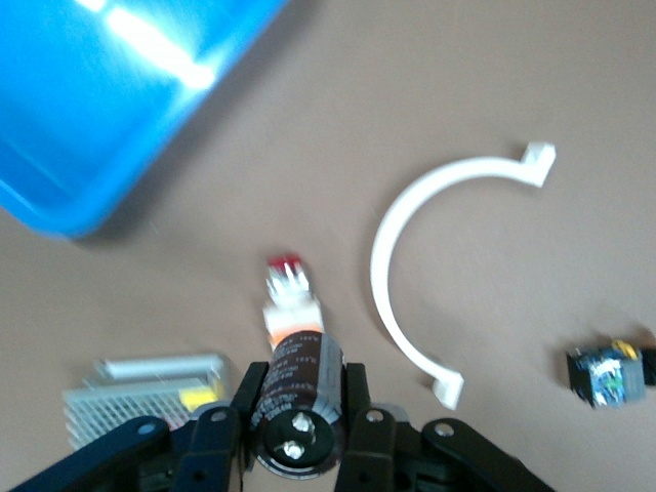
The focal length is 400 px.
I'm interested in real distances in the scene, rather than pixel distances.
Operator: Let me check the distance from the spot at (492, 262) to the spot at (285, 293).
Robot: 154mm.
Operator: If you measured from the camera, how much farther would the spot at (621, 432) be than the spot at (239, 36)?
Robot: 71mm.
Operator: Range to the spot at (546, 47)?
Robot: 279mm.
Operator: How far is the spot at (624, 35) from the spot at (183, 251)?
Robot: 349mm.
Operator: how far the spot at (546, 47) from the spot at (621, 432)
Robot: 301mm.
